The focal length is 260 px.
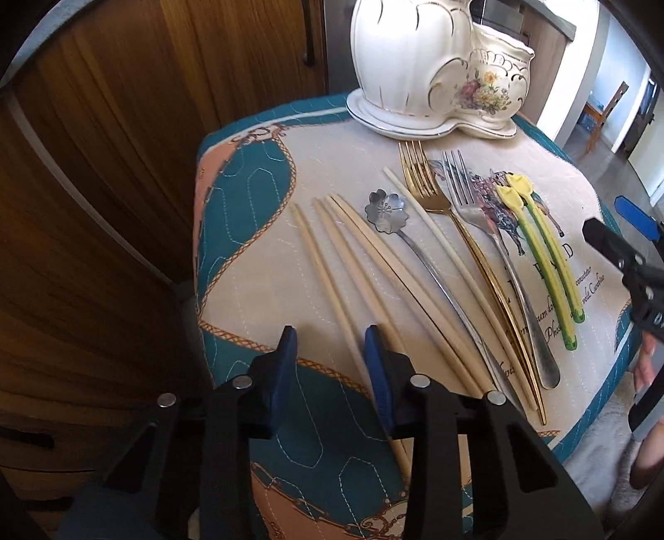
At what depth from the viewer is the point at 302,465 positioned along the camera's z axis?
0.317 feet

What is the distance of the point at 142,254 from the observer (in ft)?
1.465

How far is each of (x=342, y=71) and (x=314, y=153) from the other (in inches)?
11.55

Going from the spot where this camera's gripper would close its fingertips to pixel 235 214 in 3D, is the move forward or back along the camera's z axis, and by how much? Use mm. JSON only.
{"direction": "forward", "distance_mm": 31}

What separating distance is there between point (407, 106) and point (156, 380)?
52.6cm

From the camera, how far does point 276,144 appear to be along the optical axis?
0.191 metres

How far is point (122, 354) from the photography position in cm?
28.7

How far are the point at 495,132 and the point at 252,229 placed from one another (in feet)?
0.759

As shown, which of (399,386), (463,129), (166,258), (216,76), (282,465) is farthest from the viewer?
(166,258)

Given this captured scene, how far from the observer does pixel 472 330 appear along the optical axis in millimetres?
124

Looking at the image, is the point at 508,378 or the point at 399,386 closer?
the point at 399,386

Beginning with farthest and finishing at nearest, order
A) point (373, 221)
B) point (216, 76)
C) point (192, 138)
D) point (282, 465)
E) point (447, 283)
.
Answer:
point (192, 138) → point (216, 76) → point (373, 221) → point (447, 283) → point (282, 465)

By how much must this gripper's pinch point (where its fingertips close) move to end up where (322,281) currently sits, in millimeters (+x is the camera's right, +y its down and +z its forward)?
(-3, -30, 11)

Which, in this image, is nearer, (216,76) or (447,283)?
(447,283)

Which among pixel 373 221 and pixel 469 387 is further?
pixel 373 221

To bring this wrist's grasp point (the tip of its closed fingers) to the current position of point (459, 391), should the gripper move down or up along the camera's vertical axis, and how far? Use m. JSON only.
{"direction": "down", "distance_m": 0.027}

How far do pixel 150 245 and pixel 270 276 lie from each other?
0.460m

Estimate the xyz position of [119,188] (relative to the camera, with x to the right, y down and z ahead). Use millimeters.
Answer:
(-356, -143, 309)

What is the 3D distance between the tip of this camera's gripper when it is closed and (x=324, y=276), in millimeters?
35

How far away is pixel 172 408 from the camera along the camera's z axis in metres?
0.061

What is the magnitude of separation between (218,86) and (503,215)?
15.35 inches

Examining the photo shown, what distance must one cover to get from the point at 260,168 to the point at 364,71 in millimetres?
110

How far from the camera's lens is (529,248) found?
146 mm

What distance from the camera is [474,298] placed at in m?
0.133

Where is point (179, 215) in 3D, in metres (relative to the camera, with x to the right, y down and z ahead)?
(-0.294, -0.111, 0.432)

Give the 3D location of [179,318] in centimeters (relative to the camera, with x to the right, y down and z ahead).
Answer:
(-37.5, 11.5, 55.6)

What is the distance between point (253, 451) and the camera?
0.327 ft
